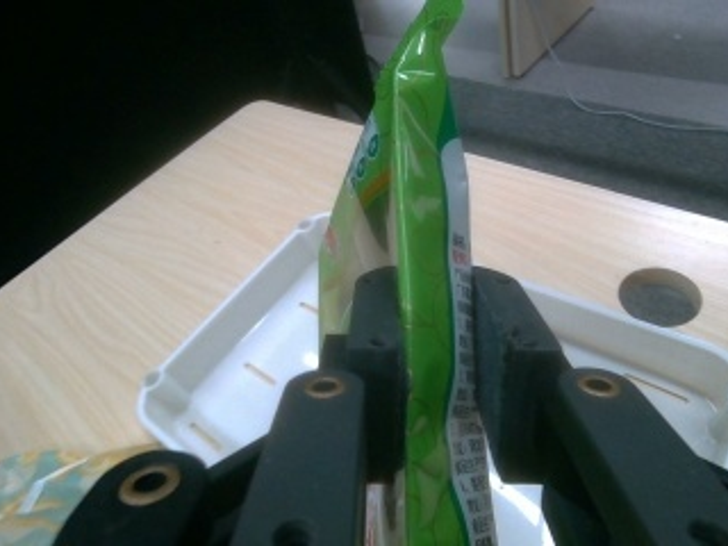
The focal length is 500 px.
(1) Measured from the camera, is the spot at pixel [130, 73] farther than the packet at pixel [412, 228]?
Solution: yes
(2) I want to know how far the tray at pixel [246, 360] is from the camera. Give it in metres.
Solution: 0.380 metres
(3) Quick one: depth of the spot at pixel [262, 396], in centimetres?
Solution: 35.5 centimetres
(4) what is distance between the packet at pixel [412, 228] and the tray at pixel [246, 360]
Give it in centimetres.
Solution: 31.8 centimetres
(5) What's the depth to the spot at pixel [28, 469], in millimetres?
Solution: 350 millimetres
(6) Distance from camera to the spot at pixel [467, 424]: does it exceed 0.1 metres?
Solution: no
